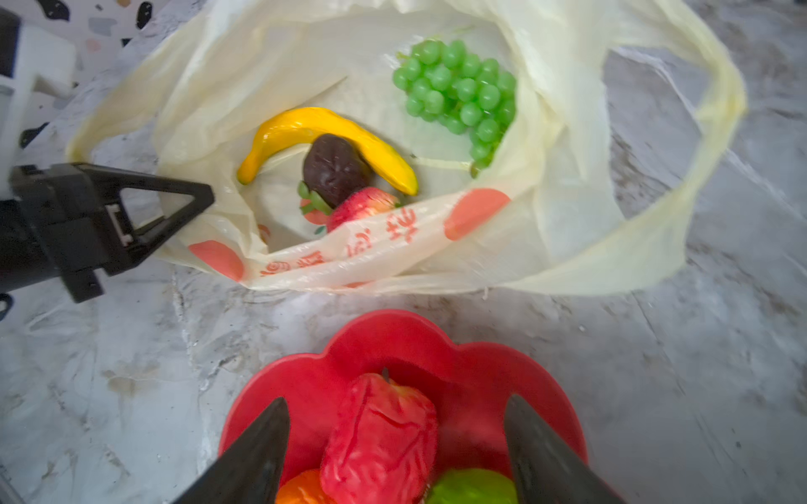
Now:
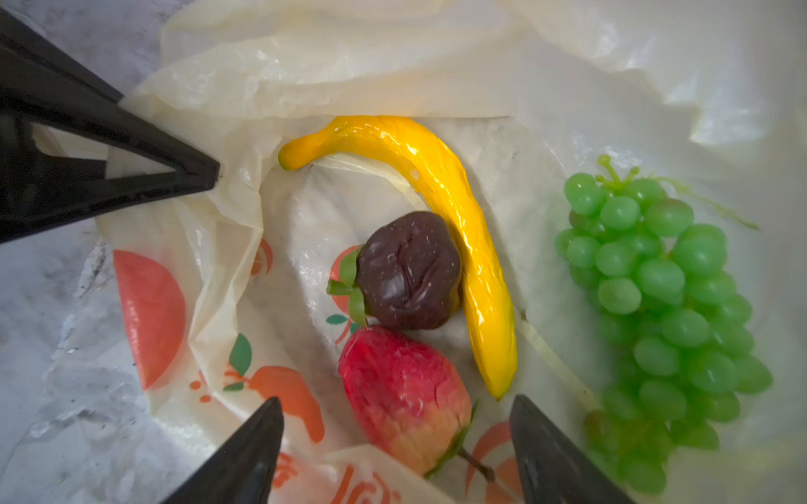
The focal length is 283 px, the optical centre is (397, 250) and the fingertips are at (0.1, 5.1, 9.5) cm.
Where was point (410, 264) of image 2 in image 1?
[324, 157]
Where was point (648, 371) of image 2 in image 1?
[472, 123]
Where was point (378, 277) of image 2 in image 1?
[317, 177]
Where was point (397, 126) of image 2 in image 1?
[285, 117]
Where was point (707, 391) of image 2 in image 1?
[495, 107]
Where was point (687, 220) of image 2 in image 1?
[436, 46]
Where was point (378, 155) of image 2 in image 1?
[288, 141]
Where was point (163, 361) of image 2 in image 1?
[239, 270]
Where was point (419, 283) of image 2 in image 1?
[333, 161]
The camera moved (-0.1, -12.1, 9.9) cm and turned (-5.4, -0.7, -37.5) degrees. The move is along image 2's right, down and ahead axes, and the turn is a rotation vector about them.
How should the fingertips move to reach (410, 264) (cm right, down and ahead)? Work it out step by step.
In image 1: (324, 157)
Lens distortion: small
Corrected for the turn = (324, 157) rotated by (5.4, 0.7, 37.5) degrees = (408, 103)
Parallax in y = 103 − 264 = -161 px
Pixels from centre = 103 − 250 = -147 px
Depth = (focal length × move down − pixels from centre × move ahead) / parallax = (283 × (-12.1) − (-147) × 9.9) / (-161) = (-3424.3 − (-1455.3)) / (-161) = -1969 / (-161) = 12.2 cm
Right of the camera = (x − centre x) × depth / focal length = (410 − 397) × 12.2 / 283 = 0.6 cm
Down from the camera = (y − centre y) × depth / focal length = (264 − 250) × 12.2 / 283 = 0.6 cm
From the fingertips = (right, down, depth) − fingertips = (0.6, 0.6, 12.2) − (0.1, 5.1, 9.5) = (0.5, -4.5, 2.7) cm
If I closed now, would that point be between the fingertips? no
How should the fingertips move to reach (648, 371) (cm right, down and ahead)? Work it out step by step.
In image 1: (472, 123)
Lens distortion: small, but non-square pixels can throw off triangulation
Depth by eye ≈ 14.4 cm
Right of the camera ≈ 12.8 cm
Down from the camera ≈ 5.7 cm
From the fingertips = (right, down, depth) − fingertips = (12.8, 5.7, 14.4) − (0.1, 5.1, 9.5) = (12.7, 0.6, 4.9) cm
If I closed now, would that point be between the fingertips? no
